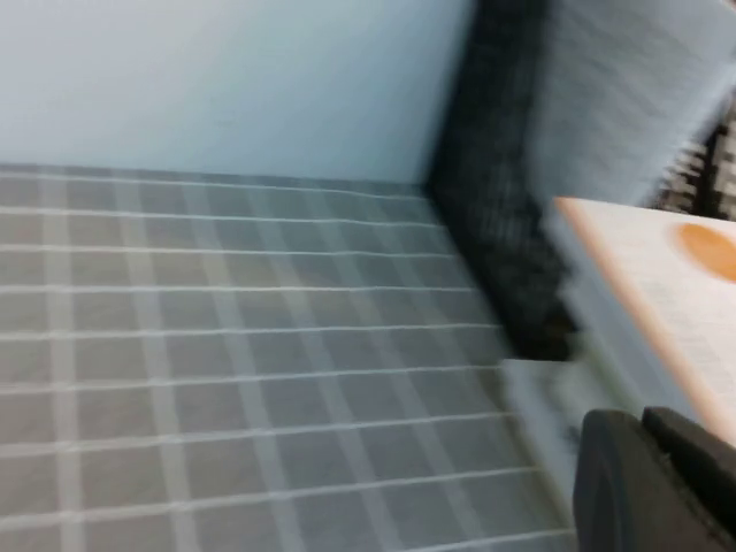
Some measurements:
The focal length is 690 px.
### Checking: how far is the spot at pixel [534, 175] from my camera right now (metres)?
Roughly 0.504 metres.

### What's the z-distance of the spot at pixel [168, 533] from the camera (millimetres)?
Roughly 339 millimetres.

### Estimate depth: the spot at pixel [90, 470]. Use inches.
Roughly 14.0 inches.

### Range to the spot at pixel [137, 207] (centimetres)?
Roughly 53.0 centimetres.

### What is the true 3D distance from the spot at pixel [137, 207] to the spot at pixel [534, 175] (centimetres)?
Roughly 29.7 centimetres.

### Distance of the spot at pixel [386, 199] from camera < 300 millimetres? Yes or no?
No.

